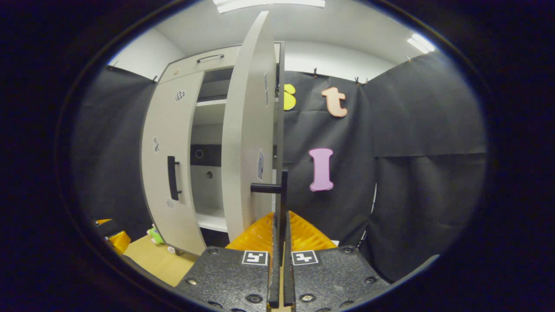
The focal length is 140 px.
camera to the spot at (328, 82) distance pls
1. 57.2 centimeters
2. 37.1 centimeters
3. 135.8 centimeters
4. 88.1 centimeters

4. 88.1 centimeters

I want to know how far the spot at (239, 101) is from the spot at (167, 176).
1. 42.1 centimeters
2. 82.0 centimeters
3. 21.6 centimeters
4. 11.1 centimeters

1. 42.1 centimeters

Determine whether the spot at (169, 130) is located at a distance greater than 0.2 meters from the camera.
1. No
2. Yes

2. Yes

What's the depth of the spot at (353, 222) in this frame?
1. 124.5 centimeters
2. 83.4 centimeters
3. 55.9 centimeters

2. 83.4 centimeters

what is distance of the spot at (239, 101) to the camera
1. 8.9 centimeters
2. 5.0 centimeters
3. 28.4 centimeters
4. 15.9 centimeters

1. 8.9 centimeters

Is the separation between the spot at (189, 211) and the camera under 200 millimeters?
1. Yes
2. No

2. No

